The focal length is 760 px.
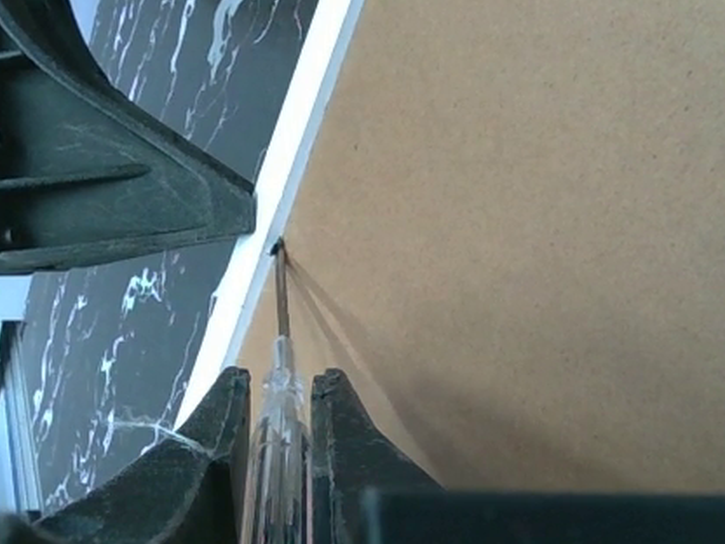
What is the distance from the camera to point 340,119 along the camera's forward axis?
19.9cm

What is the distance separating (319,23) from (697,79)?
11.9 centimetres

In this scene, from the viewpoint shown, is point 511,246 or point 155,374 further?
point 155,374

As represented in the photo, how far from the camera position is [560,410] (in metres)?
0.13

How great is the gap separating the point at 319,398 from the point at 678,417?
0.05 meters

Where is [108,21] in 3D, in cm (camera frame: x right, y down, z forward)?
(-17.5, -17.2, 51.4)

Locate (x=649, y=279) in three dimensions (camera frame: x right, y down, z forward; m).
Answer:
(0.044, 0.001, 0.118)

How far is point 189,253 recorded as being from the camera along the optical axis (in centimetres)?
33.7

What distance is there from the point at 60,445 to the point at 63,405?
0.03m

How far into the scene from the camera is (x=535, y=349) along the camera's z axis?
134 millimetres

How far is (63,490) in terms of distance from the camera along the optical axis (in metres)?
0.47

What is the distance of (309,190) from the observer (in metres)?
0.21

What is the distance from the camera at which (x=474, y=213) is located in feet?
0.50

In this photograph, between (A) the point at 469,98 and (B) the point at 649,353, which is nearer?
(B) the point at 649,353

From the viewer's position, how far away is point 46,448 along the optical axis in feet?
1.72

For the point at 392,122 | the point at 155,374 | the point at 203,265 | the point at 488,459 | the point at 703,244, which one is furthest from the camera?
the point at 155,374

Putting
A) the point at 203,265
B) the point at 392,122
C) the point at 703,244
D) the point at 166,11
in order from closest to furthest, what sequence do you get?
the point at 703,244 < the point at 392,122 < the point at 203,265 < the point at 166,11

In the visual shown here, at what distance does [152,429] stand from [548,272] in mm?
263

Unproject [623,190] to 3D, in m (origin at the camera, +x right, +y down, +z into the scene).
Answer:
(0.042, -0.013, 0.124)

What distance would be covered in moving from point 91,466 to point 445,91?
0.35 meters

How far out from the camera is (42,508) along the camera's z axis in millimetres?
508

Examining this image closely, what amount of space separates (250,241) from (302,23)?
0.303 feet
